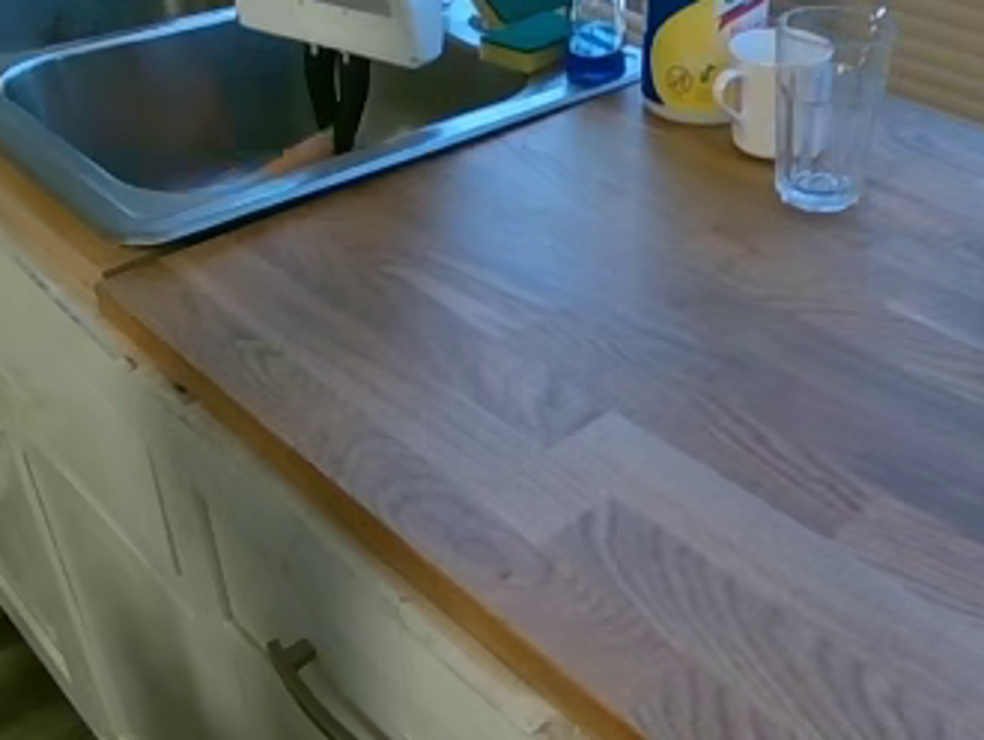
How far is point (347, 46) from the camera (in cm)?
99.7
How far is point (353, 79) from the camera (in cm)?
102.3
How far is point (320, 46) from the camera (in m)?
1.020
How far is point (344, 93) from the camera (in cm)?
102.7
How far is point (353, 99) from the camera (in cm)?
103.7
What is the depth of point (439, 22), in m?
0.978
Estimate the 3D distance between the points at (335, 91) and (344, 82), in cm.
1.5
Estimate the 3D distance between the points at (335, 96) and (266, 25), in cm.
8.6
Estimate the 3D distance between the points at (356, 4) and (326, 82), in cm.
8.5
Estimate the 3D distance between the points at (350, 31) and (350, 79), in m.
0.046
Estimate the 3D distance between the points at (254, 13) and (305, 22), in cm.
5.7
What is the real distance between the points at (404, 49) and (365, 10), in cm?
4.7
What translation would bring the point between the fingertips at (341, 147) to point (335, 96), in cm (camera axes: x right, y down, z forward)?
0.3, -4.0, -3.4
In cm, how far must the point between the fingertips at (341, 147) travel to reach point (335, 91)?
5.9
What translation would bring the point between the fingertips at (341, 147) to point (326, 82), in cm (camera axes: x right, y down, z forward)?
-0.5, -5.3, -3.6
